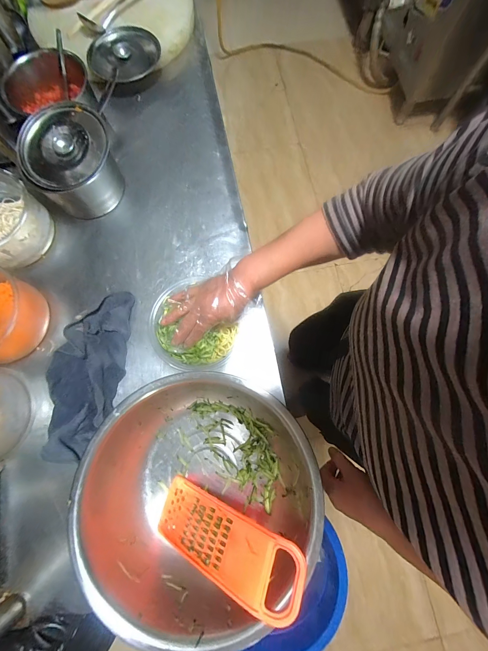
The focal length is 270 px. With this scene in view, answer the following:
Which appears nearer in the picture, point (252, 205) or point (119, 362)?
point (119, 362)

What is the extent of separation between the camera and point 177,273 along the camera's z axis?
22.00 inches

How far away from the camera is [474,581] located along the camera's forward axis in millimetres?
182

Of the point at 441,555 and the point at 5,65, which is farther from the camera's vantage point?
the point at 5,65

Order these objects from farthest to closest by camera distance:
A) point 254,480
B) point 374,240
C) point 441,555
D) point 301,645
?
point 301,645
point 254,480
point 374,240
point 441,555

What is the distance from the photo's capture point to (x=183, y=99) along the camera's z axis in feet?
2.266

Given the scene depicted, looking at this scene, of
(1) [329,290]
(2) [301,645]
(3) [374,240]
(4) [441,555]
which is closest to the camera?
(4) [441,555]

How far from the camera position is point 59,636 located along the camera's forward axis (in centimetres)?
41.9

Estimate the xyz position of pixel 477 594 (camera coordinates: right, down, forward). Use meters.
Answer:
(0.158, 0.182, 0.181)

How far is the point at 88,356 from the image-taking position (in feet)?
1.631

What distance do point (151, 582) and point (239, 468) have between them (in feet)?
0.635

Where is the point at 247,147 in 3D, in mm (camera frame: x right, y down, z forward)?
(22, -1160, 1743)

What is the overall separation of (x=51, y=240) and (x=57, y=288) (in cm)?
10.9

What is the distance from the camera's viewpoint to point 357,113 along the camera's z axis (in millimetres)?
1861

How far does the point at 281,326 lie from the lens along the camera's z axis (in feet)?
4.375

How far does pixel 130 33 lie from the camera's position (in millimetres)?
657

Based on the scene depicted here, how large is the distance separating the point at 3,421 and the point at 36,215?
1.342 ft

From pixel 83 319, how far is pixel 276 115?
6.478 ft

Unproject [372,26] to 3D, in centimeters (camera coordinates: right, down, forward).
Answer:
(85.9, -199.9, 178.3)

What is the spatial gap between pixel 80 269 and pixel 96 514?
47.2 centimetres

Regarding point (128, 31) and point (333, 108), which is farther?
point (333, 108)

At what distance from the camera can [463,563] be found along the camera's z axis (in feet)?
0.618

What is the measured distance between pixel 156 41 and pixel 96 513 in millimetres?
1039
